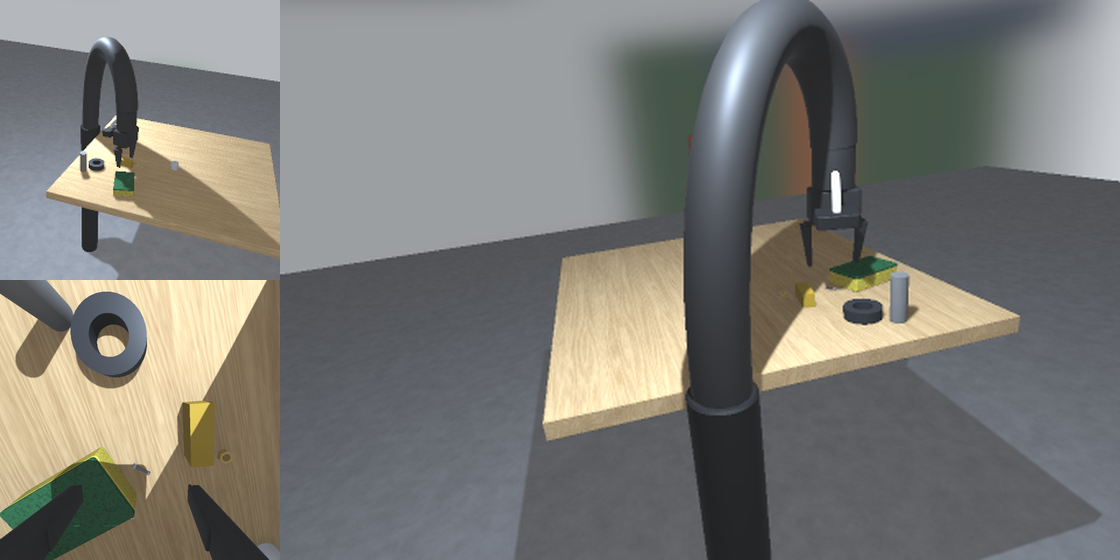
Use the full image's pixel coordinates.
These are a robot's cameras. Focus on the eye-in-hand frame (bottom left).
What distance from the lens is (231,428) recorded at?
5.52 inches

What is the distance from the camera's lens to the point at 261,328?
0.397ft

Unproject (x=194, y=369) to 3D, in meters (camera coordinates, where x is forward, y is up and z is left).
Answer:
(0.132, 0.049, -0.054)

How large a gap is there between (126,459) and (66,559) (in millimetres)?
158

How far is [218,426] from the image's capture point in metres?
0.141

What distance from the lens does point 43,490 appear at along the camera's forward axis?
13.1 centimetres

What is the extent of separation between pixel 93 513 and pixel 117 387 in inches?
4.72

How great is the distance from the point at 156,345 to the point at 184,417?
0.240ft

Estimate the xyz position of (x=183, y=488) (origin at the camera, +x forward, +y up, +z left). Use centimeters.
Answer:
(15.7, -7.8, -5.1)

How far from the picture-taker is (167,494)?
0.159 m

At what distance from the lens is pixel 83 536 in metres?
0.139

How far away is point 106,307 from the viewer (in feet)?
0.360

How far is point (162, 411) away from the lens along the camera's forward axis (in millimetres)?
141

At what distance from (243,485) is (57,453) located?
210 mm

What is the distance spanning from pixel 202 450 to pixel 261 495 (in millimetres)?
110

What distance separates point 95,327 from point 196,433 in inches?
4.90

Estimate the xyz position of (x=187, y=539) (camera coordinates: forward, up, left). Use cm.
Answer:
(17.0, -14.9, -6.0)

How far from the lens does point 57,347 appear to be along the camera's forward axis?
136mm
